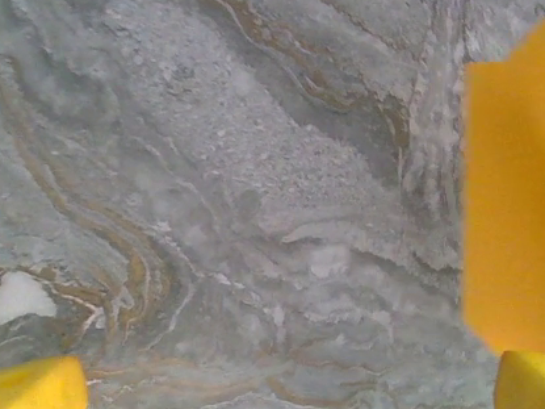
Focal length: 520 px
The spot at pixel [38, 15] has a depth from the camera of 8 inches.
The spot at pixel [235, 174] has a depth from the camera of 9 inches.
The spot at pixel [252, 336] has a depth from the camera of 9 inches.
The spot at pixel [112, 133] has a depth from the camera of 8 inches.
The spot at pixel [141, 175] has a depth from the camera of 8 inches.
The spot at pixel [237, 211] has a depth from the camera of 9 inches.
